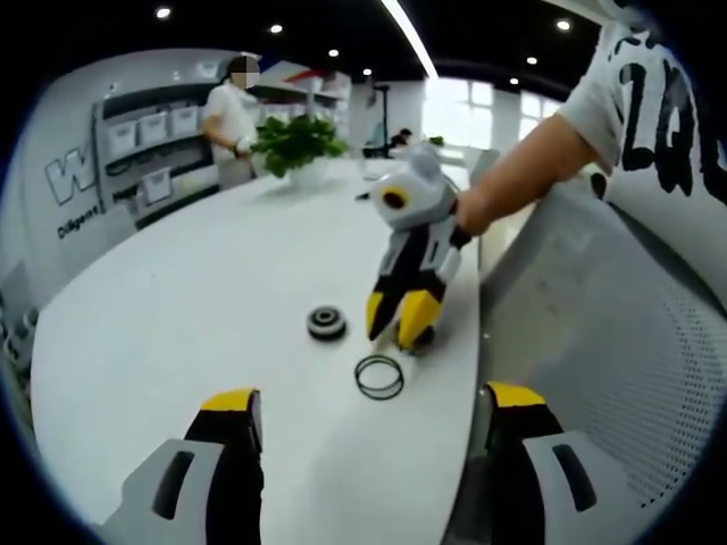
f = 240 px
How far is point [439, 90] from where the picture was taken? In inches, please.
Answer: 136.3
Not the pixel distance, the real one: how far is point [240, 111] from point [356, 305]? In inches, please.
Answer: 66.5
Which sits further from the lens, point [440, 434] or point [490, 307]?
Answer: point [490, 307]
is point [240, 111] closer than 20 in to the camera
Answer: No
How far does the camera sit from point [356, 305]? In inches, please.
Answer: 11.8
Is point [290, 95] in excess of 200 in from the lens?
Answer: No
